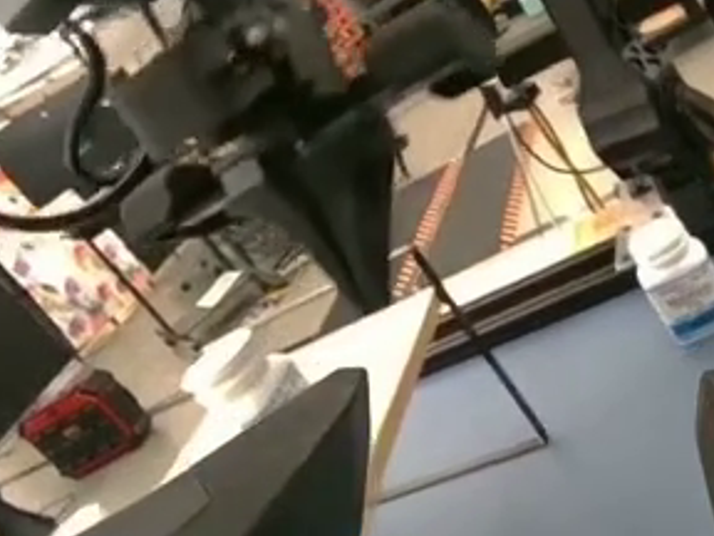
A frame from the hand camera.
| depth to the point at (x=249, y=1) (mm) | 350 |
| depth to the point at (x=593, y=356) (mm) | 618 |
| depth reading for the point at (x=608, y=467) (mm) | 509 |
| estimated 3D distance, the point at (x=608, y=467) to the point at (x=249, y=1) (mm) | 359 |
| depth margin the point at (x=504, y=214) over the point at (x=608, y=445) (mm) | 2788 |
